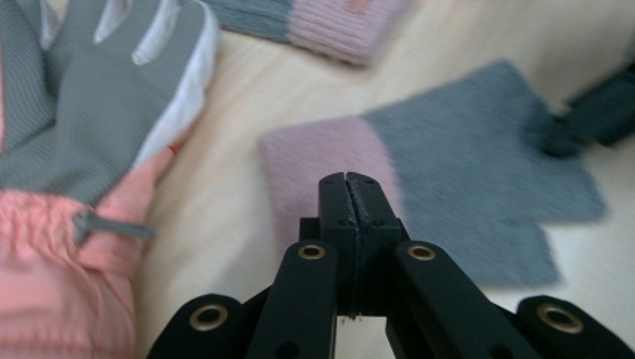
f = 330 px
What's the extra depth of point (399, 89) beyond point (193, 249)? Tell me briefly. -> 3.8 cm farther.
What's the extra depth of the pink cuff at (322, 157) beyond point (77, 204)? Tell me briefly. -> 4.4 cm farther.
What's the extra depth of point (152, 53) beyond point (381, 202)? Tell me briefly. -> 7.4 cm farther.
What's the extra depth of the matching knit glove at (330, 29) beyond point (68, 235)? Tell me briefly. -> 7.1 cm farther.
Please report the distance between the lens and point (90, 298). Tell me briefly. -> Point (90, 298) sits about 10.1 cm away.
